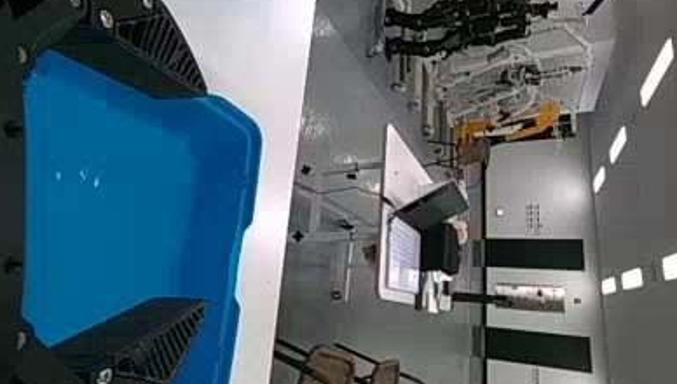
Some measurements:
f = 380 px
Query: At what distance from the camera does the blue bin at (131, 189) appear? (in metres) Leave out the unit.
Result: 0.37
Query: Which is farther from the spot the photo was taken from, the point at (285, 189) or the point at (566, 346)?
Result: point at (566, 346)
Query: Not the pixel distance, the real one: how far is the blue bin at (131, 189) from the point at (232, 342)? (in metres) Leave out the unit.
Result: 0.18
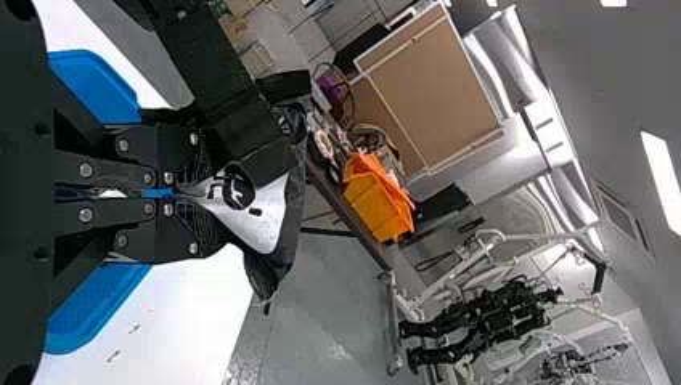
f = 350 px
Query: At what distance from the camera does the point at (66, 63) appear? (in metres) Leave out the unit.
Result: 0.41
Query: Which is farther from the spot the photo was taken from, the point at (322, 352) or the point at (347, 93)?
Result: point at (347, 93)
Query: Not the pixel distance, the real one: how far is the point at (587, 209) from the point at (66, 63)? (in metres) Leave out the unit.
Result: 5.75
